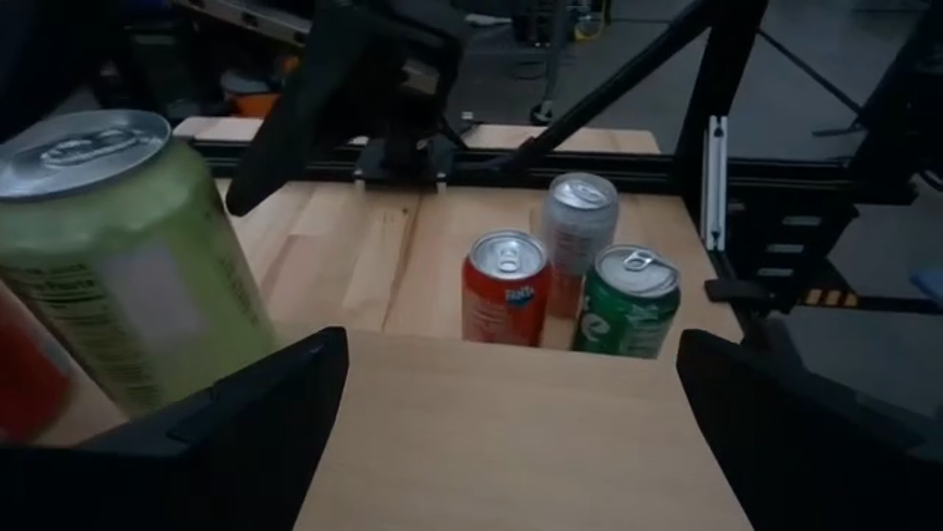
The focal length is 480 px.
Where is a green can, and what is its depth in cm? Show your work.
Location: (634, 279)
Edge pixels: (584, 293), (675, 312)
Size in pixels = sqrt((675 - 584)^2 + (312 - 293)^2) = 93 px
True size ≈ 5.9 cm
Distance from the camera = focal length * true size / size in pixels = 480 * 5.9 / 93 = 30.5 cm
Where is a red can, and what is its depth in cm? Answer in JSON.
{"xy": [34, 362], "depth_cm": 19.9}
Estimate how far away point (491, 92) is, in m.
2.85
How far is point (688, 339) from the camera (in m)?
0.10
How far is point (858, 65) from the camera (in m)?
3.24
